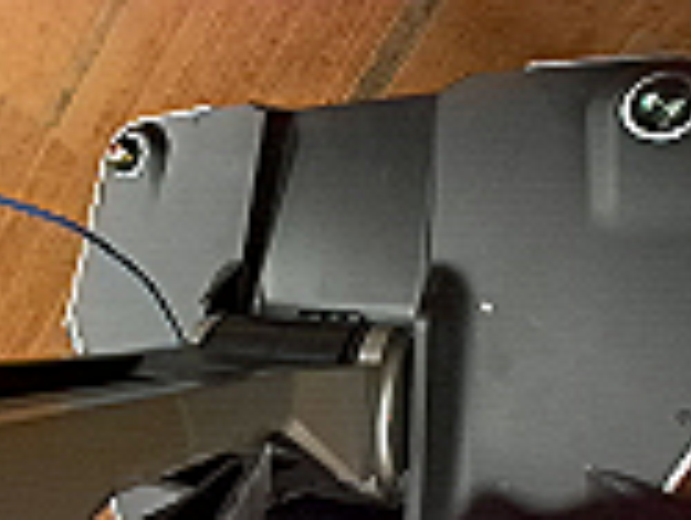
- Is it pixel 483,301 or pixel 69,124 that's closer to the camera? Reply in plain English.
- The closer one is pixel 483,301.
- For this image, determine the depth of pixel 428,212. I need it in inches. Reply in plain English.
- I'd say 17.7 inches.
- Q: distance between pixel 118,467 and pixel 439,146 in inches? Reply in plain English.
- roughly 14.2 inches
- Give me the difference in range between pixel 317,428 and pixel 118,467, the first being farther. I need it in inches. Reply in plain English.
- Pixel 317,428 sits 4.7 inches further back.
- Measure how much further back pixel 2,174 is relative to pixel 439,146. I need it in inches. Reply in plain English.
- Roughly 25.3 inches farther from the camera.
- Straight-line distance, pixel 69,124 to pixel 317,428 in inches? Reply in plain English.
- roughly 39.0 inches
